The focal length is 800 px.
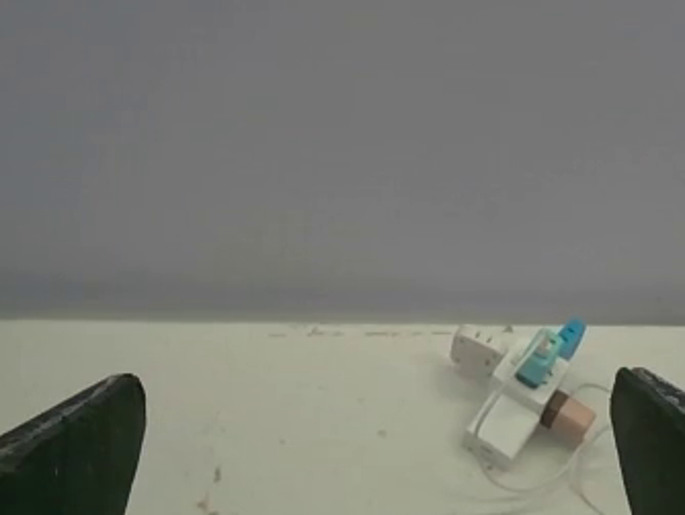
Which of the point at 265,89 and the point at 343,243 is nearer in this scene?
the point at 265,89

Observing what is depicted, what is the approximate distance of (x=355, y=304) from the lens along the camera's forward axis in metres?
0.934

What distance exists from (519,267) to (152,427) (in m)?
0.450

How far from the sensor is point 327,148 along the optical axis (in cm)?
80.5

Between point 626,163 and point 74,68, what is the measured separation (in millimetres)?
573

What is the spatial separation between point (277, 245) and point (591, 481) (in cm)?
40.2

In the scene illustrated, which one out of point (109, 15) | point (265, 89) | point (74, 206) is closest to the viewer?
point (109, 15)

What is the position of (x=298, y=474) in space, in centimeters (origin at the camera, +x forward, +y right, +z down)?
(72.6, -3.8, 19.5)

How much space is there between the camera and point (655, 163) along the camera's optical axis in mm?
874

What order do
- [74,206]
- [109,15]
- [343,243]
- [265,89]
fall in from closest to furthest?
[109,15] → [265,89] → [74,206] → [343,243]

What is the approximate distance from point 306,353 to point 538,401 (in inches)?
9.71

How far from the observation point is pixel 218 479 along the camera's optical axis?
0.710m

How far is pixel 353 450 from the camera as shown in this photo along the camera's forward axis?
0.757 m

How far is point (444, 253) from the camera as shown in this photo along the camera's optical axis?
2.972 ft

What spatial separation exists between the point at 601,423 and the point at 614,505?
9.2 cm

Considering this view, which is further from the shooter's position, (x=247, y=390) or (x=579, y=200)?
(x=579, y=200)

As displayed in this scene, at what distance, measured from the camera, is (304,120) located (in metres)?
0.782

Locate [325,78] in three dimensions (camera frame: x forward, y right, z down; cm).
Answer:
(75.9, -1.5, -16.9)

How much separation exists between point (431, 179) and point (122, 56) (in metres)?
0.327

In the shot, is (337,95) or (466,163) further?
(466,163)

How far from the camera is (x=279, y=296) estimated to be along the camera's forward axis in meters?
0.909

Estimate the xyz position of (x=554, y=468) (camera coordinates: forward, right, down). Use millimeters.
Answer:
(772, 209, 208)

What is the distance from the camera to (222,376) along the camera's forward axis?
809mm
